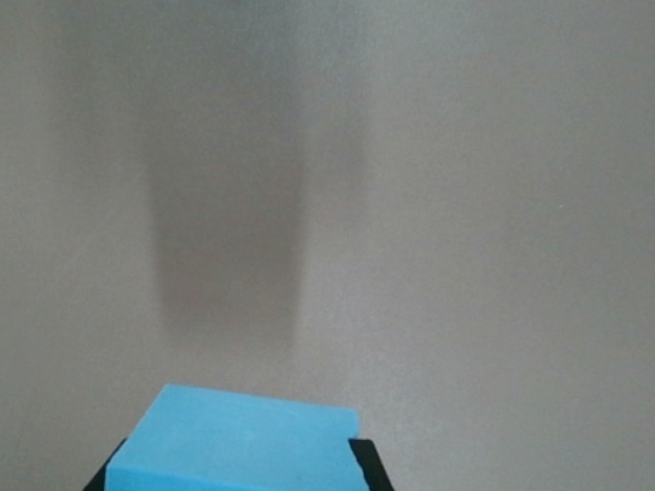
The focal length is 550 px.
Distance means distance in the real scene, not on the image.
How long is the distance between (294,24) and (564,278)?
18.0cm

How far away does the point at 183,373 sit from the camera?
0.909ft

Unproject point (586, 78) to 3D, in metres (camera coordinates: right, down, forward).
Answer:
(0.120, -0.077, 0.272)

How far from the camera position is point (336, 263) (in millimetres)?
275

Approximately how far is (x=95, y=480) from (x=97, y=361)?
16.5 centimetres

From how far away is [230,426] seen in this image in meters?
0.141

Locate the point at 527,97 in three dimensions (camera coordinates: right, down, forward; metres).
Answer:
(0.094, -0.069, 0.272)

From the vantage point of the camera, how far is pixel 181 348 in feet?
0.904

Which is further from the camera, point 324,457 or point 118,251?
point 118,251

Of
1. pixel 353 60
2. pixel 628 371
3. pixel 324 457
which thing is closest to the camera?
pixel 324 457

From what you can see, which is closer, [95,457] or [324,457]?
[324,457]

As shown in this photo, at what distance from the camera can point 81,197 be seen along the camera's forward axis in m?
0.265

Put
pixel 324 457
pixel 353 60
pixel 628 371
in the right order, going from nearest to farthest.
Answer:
pixel 324 457
pixel 353 60
pixel 628 371

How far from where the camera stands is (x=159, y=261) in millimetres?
271

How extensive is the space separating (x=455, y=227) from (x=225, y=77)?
0.435 ft

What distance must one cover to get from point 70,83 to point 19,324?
0.125 meters

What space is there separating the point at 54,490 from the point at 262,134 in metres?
0.221

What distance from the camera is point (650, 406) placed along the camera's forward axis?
290mm

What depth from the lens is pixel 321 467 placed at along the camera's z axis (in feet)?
0.411

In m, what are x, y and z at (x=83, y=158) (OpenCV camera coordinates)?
(-0.120, -0.043, 0.264)

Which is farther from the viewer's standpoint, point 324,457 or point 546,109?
point 546,109

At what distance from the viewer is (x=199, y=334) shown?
0.275 m

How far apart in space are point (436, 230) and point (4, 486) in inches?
10.56
